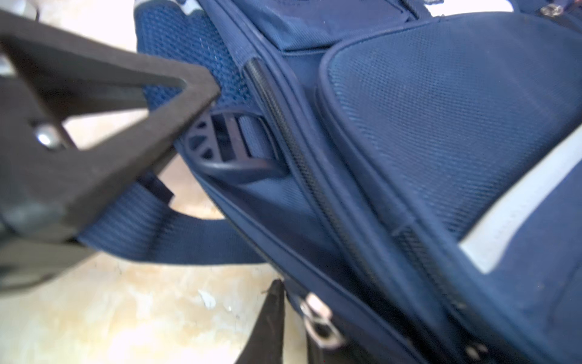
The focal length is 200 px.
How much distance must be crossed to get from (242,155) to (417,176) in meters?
0.060

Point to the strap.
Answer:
[151, 233]

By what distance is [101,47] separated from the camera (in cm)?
7.1

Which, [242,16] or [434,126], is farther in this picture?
[242,16]

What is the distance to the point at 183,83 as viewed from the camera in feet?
0.279

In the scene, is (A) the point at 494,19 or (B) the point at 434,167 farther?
(A) the point at 494,19

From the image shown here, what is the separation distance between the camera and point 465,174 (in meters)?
0.067

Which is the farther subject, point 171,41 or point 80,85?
point 171,41

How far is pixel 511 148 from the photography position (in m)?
0.075

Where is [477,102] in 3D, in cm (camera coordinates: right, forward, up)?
(7.9, 8.6, 3.1)

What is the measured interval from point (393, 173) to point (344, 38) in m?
0.074

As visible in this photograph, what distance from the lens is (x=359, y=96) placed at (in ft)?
0.255

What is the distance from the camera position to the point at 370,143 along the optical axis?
0.068 m

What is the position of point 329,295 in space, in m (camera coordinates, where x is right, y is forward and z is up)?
(0.012, 0.064, -0.033)

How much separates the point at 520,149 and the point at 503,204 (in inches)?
0.97

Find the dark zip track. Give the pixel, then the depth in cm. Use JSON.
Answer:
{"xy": [283, 126], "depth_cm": 7.7}

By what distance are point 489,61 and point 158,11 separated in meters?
0.174

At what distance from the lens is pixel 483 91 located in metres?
0.090

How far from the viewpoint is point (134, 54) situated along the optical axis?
0.253 ft
